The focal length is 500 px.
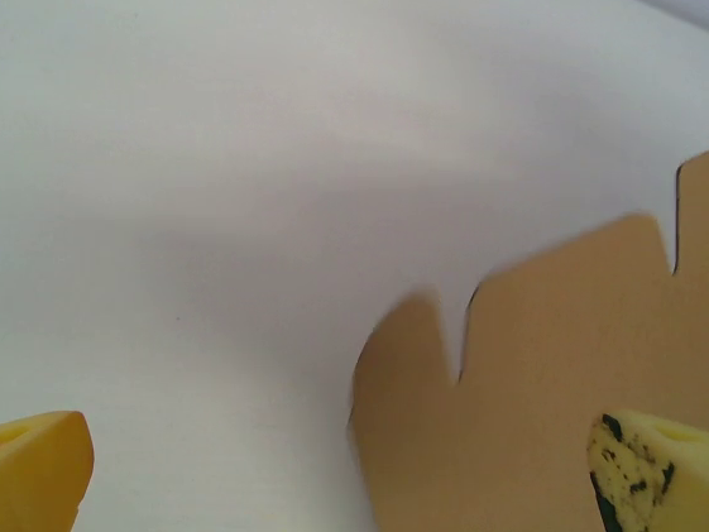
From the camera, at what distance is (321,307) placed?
26.3 cm

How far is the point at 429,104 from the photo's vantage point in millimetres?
348

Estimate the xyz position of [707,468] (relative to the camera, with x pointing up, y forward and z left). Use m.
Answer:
(-0.029, 0.073, -0.050)

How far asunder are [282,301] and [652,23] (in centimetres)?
50.6

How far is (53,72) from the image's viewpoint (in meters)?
0.250

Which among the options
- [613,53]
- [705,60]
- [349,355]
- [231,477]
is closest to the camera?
[231,477]

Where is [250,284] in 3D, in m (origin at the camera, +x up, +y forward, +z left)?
(-0.010, 0.252, 0.053)

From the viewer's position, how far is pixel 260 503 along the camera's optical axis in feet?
0.720

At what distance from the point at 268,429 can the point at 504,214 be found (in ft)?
0.684

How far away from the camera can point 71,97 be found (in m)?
0.249

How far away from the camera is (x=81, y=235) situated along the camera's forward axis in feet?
0.749

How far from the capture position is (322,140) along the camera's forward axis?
301 mm

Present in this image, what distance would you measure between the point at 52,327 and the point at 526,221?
0.945 ft

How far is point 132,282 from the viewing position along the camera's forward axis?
23.0cm

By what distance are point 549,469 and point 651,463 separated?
0.223 meters

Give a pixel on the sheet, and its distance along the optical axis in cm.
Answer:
(528, 430), 28.4 cm

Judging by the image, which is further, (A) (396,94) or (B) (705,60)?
(B) (705,60)

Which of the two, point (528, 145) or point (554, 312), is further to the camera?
point (528, 145)
